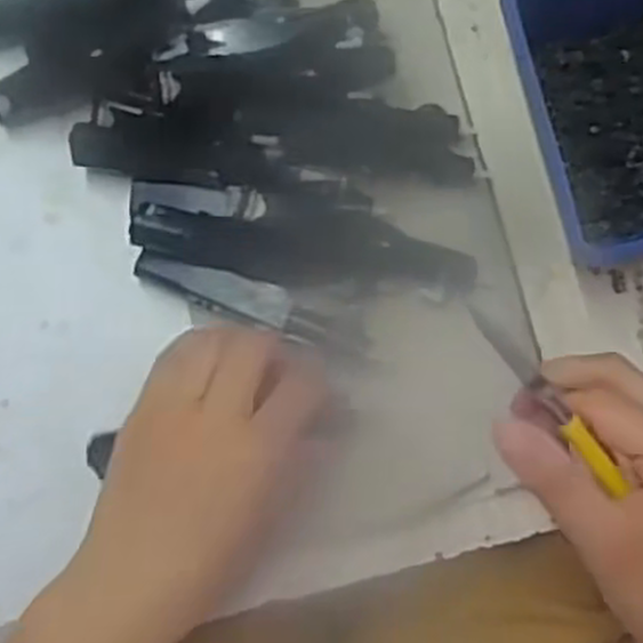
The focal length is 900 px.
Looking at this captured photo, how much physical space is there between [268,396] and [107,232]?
0.133 m

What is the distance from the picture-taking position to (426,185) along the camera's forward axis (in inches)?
17.78

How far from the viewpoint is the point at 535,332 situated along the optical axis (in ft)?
1.440

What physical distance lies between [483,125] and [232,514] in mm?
230

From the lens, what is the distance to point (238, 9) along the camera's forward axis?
1.425 ft

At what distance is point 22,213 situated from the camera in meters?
0.465

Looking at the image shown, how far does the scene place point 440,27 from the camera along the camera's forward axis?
0.463 m

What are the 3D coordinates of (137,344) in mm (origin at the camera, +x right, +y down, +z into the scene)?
(-90, 10, 457)

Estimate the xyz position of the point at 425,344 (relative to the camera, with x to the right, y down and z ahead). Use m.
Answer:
(0.051, 0.010, 0.444)

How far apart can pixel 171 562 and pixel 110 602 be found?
26 millimetres

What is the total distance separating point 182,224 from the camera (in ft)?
1.428

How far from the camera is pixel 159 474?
36.5 centimetres

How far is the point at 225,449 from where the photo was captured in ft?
1.208

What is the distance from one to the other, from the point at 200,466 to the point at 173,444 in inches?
0.55

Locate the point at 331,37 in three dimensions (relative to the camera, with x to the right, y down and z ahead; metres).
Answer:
(0.005, -0.143, 0.437)

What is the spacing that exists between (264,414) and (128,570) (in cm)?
7.7

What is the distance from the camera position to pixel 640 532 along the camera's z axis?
32.0cm

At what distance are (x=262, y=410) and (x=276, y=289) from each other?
76mm
